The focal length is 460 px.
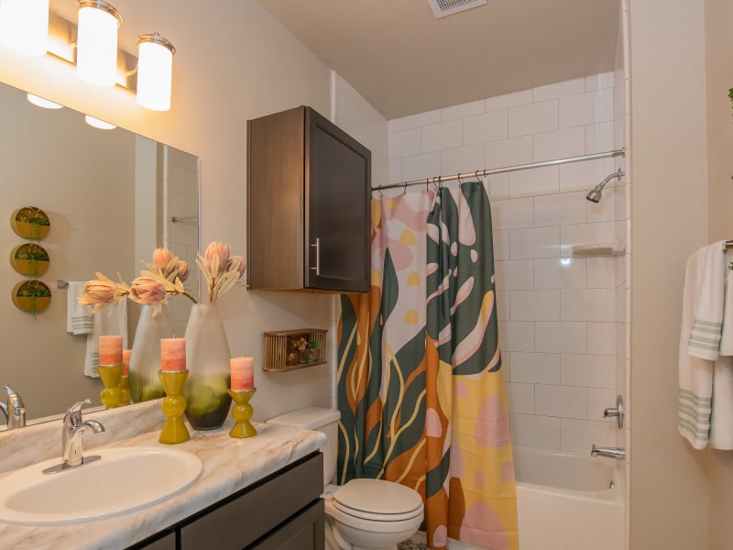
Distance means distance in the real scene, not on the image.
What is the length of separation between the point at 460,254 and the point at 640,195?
85 centimetres

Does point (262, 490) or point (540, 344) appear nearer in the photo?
point (262, 490)

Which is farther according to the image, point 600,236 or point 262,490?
point 600,236

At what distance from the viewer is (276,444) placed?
132 cm

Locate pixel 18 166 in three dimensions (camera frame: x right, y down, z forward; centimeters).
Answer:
(-89, -28, 114)

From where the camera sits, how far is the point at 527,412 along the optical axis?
287cm

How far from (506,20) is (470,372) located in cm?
168

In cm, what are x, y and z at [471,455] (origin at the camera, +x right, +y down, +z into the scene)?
(51, 88, 229)

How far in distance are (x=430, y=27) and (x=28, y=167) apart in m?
1.82

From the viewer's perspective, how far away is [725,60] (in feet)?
4.89

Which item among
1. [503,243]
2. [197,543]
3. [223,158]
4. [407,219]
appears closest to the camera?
[197,543]

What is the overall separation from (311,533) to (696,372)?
4.07 feet

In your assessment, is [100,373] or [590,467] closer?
[100,373]

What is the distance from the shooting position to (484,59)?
254cm

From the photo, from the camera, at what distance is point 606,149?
274 centimetres

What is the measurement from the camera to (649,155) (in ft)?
5.65

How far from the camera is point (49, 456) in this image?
1.16 meters

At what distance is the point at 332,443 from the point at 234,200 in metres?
1.20

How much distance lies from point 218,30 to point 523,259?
2.10 m

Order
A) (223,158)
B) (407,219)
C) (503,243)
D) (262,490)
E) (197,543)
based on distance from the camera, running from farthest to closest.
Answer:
(503,243)
(407,219)
(223,158)
(262,490)
(197,543)

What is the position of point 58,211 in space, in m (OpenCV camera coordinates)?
(-0.85, -0.18, 1.23)

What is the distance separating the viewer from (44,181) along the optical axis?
1.20m

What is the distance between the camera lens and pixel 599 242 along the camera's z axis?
2.70 meters
